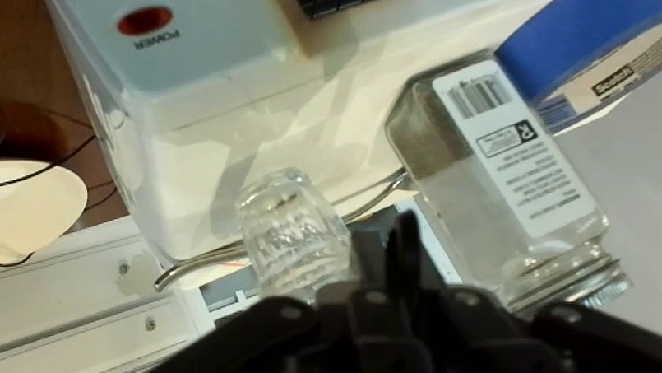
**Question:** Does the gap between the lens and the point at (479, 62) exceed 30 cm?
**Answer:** No

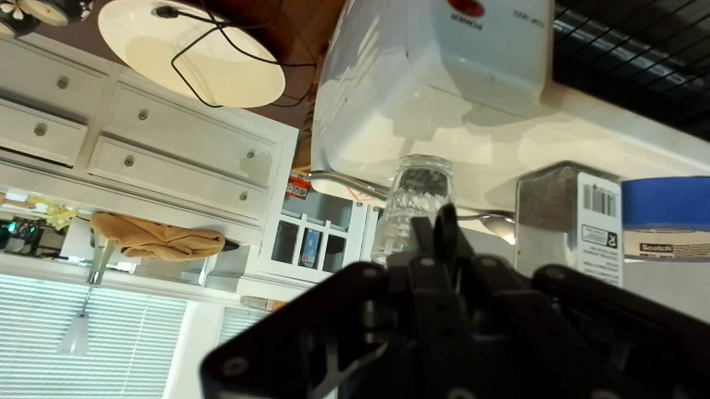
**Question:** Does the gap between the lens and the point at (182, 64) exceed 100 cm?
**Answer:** No

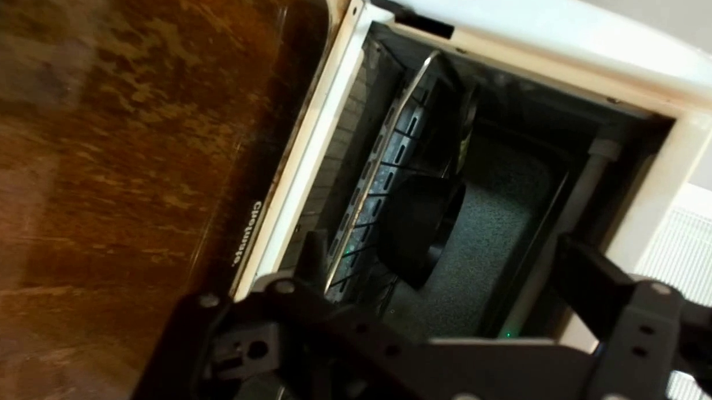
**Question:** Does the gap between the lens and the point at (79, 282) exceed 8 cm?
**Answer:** Yes

